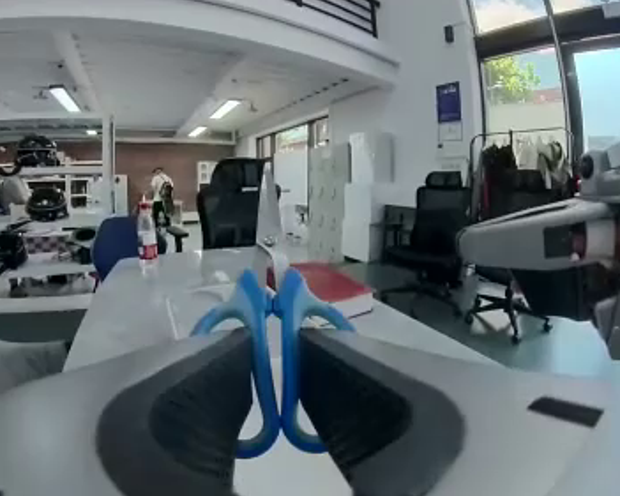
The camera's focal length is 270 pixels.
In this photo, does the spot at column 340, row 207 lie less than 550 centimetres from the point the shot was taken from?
Yes.

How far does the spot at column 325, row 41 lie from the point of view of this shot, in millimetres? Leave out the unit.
2371

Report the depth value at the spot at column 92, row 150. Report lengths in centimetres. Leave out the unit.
396.0

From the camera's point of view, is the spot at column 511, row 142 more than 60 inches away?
Yes.

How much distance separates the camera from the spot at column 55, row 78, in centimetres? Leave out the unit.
212.3

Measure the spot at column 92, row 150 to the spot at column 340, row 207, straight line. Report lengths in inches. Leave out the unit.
189.5

